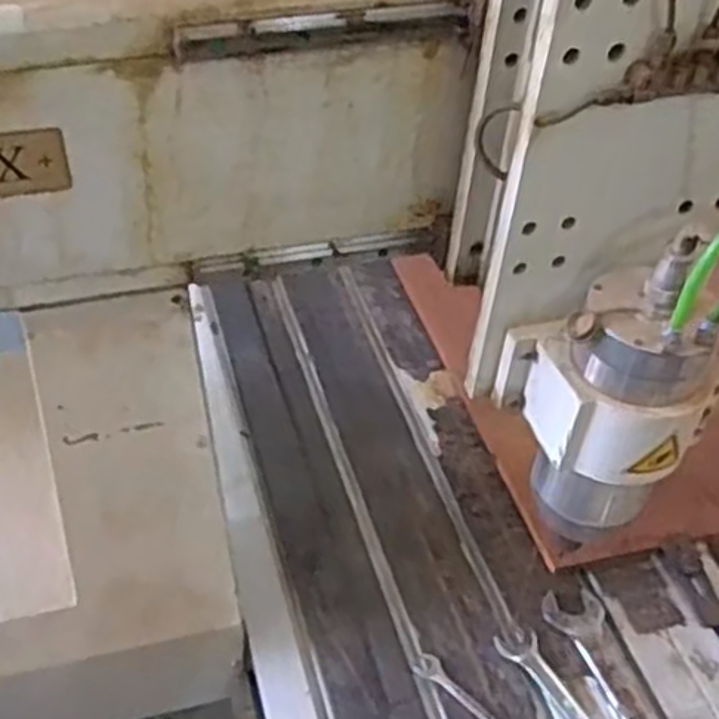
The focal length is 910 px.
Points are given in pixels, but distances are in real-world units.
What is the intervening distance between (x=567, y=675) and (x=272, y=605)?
11.25 inches

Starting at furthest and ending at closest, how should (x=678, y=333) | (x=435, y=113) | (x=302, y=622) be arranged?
(x=302, y=622) > (x=435, y=113) > (x=678, y=333)

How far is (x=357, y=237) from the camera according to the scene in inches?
30.90

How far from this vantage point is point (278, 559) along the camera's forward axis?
918 mm

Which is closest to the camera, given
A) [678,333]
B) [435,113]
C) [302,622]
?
[678,333]

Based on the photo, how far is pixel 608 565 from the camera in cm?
95.1

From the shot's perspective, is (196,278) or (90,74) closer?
(90,74)

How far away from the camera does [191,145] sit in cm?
68.9

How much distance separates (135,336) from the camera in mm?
791

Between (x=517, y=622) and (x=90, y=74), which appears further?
(x=517, y=622)

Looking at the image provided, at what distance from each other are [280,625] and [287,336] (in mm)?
424

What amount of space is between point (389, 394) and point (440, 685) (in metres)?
0.380

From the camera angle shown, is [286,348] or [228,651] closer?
[228,651]

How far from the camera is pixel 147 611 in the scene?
80.5 centimetres

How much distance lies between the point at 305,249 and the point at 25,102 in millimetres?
253

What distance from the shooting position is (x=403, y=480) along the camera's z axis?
1020mm

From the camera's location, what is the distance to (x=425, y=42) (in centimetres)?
68.8

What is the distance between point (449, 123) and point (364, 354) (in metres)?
0.466

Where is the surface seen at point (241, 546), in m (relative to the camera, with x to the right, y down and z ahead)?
(-0.122, 0.193, 0.924)

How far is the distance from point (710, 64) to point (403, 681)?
0.572 metres

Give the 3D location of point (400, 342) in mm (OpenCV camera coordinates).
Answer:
(50, -21, 1176)

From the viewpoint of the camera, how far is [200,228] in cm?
73.9

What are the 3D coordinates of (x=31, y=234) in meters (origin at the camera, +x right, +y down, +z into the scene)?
(-0.257, -0.098, 0.696)
